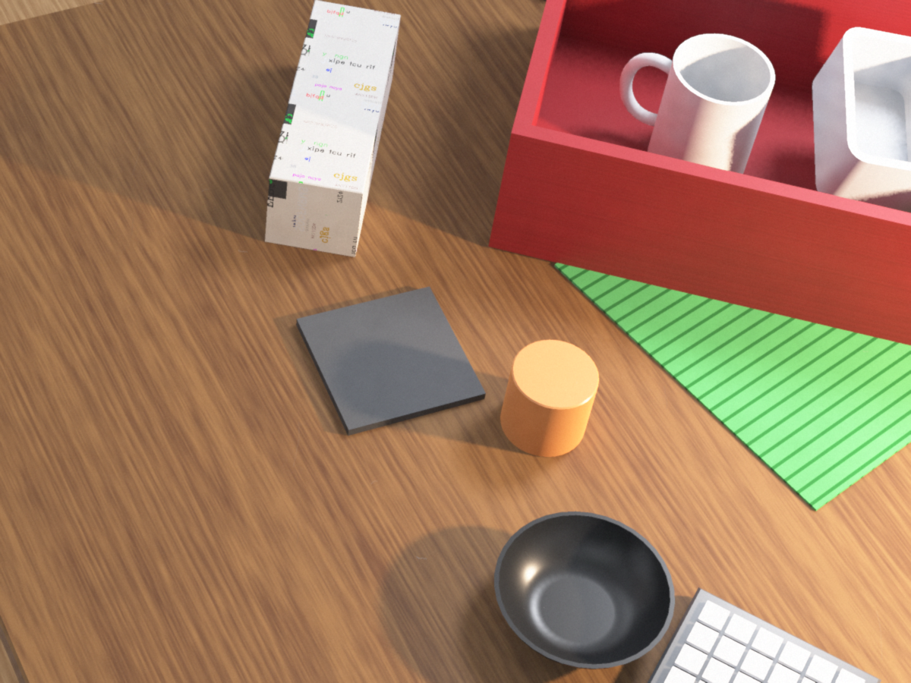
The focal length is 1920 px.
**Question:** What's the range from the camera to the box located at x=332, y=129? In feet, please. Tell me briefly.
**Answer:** 5 feet.

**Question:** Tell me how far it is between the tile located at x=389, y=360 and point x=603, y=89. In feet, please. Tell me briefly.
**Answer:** Estimated: 1 foot.

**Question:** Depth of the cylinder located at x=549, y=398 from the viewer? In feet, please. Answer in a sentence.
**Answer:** It's 4 feet away.

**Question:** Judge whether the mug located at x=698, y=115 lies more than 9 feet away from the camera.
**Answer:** No

